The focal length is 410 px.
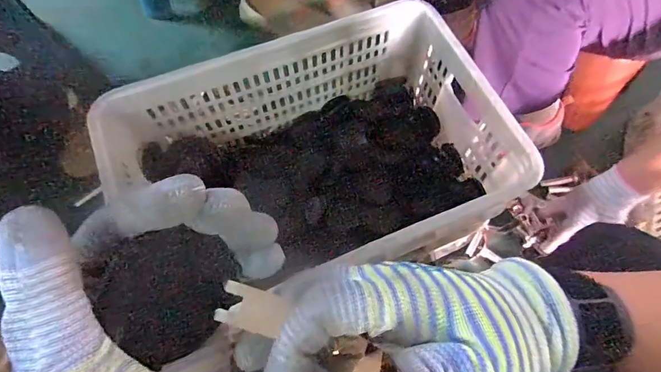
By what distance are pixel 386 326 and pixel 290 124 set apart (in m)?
0.646

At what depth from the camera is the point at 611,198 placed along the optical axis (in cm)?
63.5

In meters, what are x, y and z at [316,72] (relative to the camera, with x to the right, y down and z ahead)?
(-0.023, -0.194, 0.691)

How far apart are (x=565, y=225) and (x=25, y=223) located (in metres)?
0.787

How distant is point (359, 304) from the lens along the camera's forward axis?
0.556ft

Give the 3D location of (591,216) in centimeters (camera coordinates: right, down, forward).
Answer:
(42.8, 4.9, 64.9)

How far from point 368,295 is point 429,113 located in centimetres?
62.1

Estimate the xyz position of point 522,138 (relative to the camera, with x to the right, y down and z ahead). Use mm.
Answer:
(258, -64, 534)

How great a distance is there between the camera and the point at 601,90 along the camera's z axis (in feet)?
2.773

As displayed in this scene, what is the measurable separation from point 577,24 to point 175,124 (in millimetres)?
610

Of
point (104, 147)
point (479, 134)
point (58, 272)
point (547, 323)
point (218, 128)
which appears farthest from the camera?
point (218, 128)

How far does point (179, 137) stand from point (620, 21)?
69.5 cm

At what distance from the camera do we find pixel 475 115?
62.0 centimetres

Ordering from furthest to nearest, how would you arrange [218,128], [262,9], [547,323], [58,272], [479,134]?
[262,9] > [218,128] > [479,134] > [547,323] > [58,272]

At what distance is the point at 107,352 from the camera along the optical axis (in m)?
0.160

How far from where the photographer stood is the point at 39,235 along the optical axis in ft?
0.486

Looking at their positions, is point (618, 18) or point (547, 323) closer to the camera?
point (547, 323)

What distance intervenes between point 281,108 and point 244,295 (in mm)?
571

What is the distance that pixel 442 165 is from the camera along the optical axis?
27.82 inches

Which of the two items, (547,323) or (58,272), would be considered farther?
(547,323)

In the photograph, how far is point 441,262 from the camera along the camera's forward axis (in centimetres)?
76.0

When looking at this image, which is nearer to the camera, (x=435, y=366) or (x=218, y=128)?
(x=435, y=366)

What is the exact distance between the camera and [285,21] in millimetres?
960
